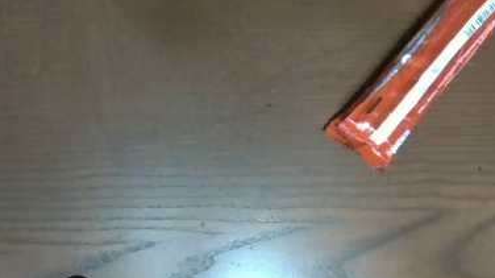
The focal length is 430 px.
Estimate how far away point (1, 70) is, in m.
0.258
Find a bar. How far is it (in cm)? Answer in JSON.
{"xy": [435, 55], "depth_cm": 29.6}
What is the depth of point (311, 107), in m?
0.302
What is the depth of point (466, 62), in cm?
30.2
